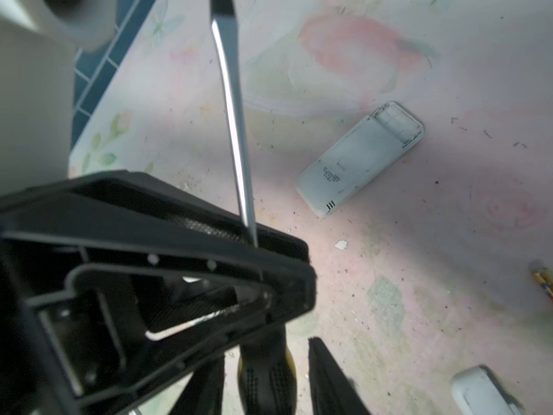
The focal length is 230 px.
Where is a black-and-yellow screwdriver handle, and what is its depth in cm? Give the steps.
Location: (267, 370)
Edge pixels: (238, 373), (295, 369)
Apparent size = sqrt((295 - 238)^2 + (373 - 369)^2) = 57 px
Real size: about 2.2 cm
Depth = focal length * real size / apparent size = 230 * 2.2 / 57 = 8.9 cm
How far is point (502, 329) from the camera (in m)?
0.191
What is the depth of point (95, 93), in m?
0.545
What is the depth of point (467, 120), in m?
0.233
